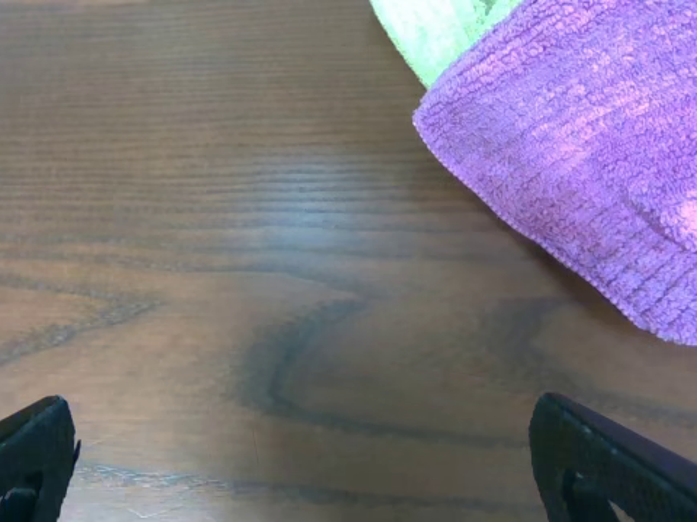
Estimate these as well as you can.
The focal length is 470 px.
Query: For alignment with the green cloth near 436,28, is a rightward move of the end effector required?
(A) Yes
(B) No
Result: (A)
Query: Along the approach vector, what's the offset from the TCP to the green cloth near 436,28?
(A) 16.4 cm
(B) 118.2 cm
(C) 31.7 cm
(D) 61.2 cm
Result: (A)
